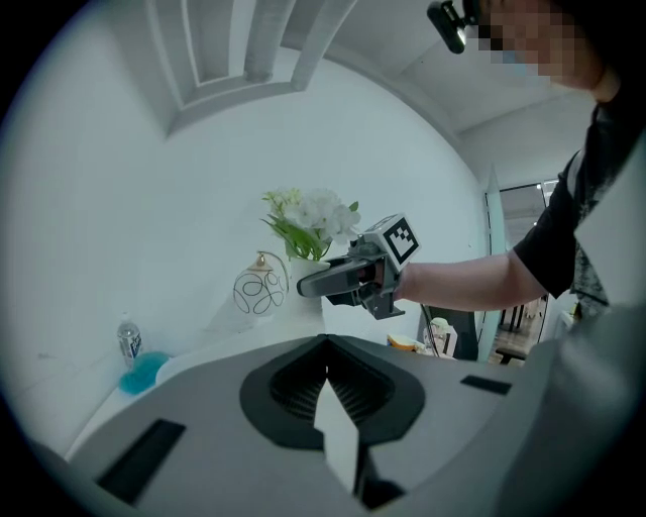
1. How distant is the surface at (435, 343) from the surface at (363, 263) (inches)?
23.6
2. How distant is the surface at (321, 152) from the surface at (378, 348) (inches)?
27.2
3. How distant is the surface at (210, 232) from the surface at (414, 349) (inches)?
35.6
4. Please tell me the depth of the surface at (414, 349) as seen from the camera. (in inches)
21.5
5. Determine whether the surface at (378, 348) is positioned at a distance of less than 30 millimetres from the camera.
No.
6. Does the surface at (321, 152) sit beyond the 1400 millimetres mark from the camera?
No.
